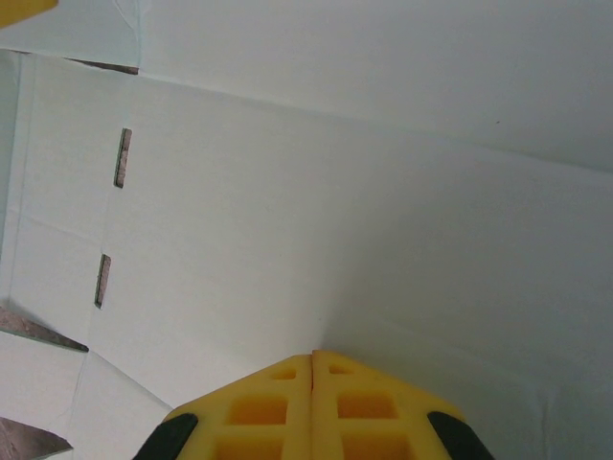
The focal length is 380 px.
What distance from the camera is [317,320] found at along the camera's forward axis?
9.6cm

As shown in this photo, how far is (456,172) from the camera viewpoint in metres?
0.08

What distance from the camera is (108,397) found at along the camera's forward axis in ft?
0.45

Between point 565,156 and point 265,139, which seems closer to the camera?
point 565,156

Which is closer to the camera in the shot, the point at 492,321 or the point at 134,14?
the point at 492,321

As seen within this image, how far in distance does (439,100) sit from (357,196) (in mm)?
28

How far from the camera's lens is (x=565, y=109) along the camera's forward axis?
0.232 ft

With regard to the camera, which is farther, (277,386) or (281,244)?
(281,244)

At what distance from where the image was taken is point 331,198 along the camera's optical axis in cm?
9.2

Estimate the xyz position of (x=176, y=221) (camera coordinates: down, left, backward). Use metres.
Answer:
(-0.003, 0.041, -0.116)

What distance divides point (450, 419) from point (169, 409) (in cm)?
9.7

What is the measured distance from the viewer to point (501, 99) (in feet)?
0.25

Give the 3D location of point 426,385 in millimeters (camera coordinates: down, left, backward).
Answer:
(35, -27, -85)

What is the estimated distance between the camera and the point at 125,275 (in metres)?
0.13

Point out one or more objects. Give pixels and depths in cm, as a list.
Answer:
- flat card (335,192): 9.2 cm

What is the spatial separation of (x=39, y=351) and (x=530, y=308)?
0.17 metres

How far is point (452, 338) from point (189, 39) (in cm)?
10.9

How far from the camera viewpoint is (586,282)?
0.07 metres
